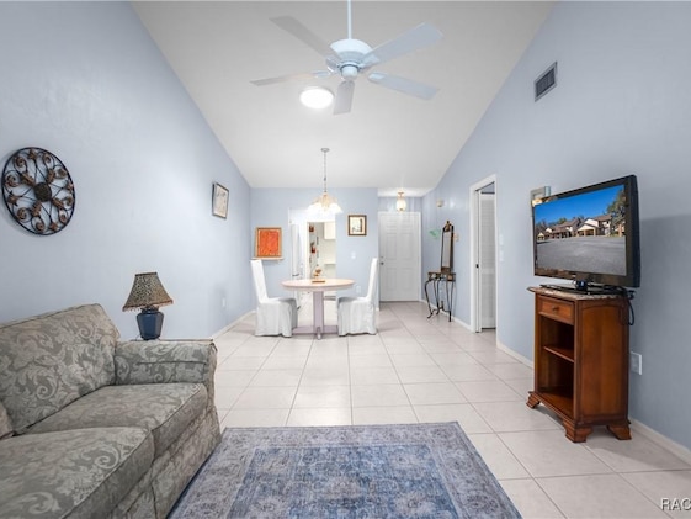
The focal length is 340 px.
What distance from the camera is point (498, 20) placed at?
2948 millimetres

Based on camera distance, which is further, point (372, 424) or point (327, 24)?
point (327, 24)

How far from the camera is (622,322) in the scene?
1954 millimetres

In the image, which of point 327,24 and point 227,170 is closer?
point 327,24

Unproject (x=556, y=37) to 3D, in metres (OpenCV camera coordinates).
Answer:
(1.78, -1.87, 2.77)

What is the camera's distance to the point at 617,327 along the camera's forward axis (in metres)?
1.96

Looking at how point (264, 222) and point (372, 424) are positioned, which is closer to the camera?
point (372, 424)

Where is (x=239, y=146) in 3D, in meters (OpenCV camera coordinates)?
(-1.54, -1.65, 4.98)

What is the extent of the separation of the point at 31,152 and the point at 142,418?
160cm

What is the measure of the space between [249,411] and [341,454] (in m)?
0.89

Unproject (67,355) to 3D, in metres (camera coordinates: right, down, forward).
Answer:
(-1.32, 0.46, 1.65)

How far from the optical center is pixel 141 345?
1956mm

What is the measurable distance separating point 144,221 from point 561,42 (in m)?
3.81

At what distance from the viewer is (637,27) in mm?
2000

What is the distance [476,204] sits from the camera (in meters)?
4.61

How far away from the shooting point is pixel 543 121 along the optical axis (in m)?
2.97

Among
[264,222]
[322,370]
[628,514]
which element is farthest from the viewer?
[264,222]

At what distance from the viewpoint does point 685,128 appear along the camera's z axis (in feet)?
5.69

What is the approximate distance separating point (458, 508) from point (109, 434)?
57.7 inches

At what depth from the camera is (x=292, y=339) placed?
14.9ft

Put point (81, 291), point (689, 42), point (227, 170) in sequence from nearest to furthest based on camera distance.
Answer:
point (689, 42), point (81, 291), point (227, 170)

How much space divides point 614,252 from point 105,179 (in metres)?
3.37

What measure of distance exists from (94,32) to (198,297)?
8.58 feet
